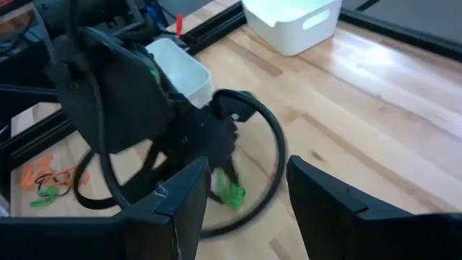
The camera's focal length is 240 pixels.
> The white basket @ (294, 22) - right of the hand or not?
yep
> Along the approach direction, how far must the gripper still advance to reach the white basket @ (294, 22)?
35.0 centimeters
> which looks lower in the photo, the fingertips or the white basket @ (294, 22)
the fingertips
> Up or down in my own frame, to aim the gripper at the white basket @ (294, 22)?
up
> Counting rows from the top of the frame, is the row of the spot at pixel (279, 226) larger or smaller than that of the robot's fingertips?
larger
